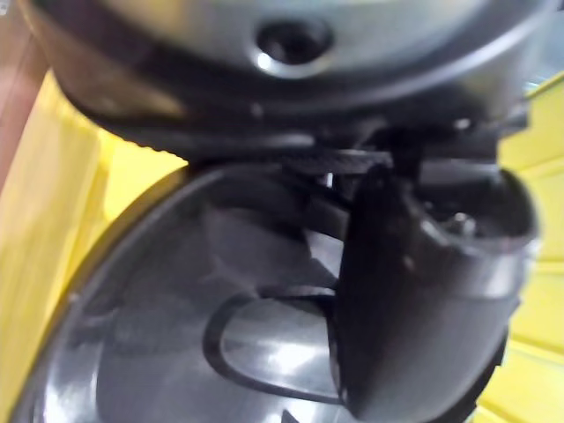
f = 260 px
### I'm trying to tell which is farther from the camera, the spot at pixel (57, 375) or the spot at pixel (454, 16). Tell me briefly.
The spot at pixel (57, 375) is further away.

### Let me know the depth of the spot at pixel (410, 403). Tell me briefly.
It's roughly 5.9 cm from the lens.

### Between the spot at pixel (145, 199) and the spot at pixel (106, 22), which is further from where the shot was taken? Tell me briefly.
the spot at pixel (145, 199)

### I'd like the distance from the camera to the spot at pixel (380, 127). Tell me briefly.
Maybe 4.9 cm.

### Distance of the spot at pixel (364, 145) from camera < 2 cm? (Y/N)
N

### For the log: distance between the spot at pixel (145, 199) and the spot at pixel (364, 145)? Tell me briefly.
Estimated: 5.2 cm.

